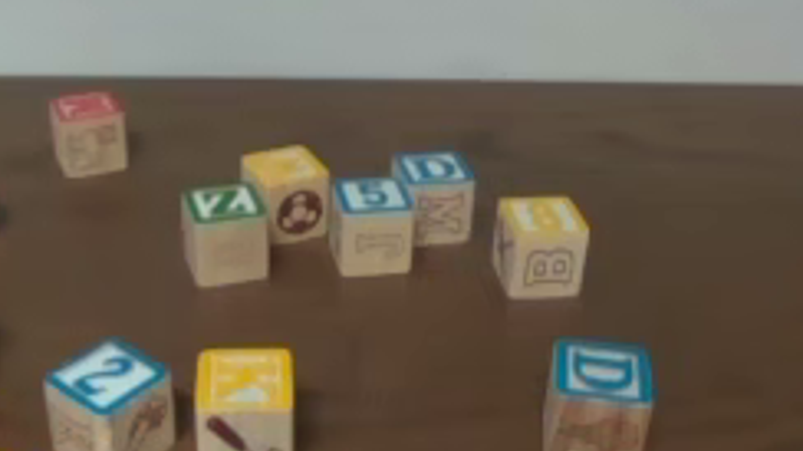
Counting items across the picture from one side, which side, left or right, should you count from for the yellow-faced cube at (538, 238) to be counted after the patterned cube at (106, 393)?

Left.

Imagine arms parked at each side of the frame. Which arm, right or left, would need to stretch more to reach the patterned cube at (106, 393)?

Right.

